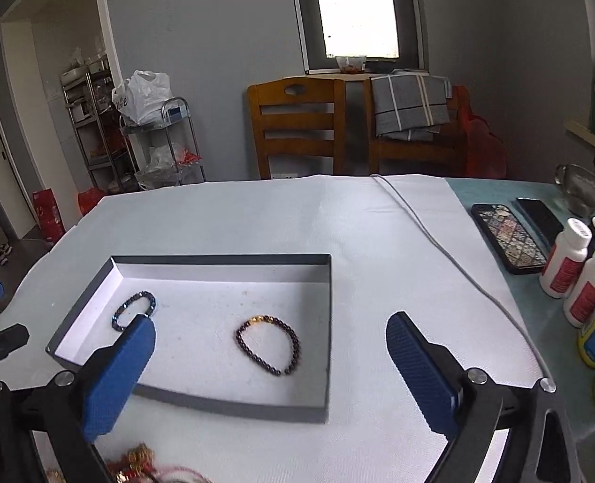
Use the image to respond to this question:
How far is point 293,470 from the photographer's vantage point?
0.167 meters

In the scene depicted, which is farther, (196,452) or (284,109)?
(284,109)

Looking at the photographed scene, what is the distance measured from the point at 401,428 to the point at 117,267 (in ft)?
1.276

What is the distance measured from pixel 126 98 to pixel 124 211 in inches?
28.55

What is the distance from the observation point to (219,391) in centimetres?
22.4

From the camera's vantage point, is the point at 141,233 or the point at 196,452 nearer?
the point at 196,452

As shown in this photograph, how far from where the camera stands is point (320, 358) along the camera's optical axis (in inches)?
9.73

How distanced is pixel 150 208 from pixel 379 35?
1.178 m

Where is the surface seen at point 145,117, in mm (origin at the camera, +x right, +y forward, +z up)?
(-600, 969, 502)

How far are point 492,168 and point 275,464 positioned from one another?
1.042m

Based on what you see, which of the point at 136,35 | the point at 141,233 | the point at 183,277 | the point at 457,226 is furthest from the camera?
the point at 136,35

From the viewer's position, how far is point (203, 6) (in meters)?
0.883

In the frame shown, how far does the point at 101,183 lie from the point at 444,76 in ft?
8.906

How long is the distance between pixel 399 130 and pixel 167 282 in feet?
3.140

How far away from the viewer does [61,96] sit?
62.19 inches

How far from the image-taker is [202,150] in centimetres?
128.6

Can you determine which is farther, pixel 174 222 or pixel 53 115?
pixel 53 115

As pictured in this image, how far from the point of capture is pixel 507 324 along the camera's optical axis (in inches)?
9.56

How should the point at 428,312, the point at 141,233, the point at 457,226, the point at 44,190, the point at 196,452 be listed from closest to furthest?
1. the point at 196,452
2. the point at 428,312
3. the point at 457,226
4. the point at 141,233
5. the point at 44,190

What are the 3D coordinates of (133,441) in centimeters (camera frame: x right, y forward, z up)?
(-13.8, 17.7, -17.9)

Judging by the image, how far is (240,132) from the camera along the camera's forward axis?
4.057 feet

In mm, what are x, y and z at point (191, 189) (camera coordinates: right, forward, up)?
(-221, 573, 110)

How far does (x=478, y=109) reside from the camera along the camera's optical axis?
2.894 ft
